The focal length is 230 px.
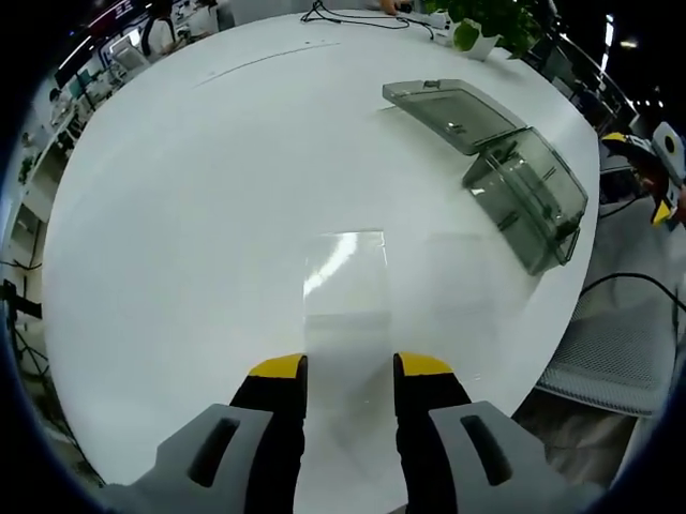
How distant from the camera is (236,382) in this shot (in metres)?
0.112

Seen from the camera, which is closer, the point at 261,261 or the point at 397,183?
the point at 261,261

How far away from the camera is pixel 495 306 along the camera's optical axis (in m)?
0.143

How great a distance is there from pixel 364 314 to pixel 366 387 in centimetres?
4.6

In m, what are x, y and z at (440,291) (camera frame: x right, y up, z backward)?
(0.063, -0.024, -0.144)

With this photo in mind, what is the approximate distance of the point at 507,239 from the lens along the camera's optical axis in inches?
6.40

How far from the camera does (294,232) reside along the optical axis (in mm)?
149

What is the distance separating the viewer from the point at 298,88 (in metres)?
0.215

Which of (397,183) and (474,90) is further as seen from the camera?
(474,90)

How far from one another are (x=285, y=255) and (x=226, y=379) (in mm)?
92

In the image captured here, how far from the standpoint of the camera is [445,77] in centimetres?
27.2

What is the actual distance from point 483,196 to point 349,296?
141 millimetres

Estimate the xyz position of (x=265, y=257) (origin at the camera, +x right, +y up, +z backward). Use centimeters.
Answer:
(-5.4, -0.1, -14.2)

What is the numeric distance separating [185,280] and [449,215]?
0.206 metres

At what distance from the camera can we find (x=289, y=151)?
0.574ft

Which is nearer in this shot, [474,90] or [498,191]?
[498,191]

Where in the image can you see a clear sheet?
(346, 272)

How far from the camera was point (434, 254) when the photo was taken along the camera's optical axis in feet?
0.501
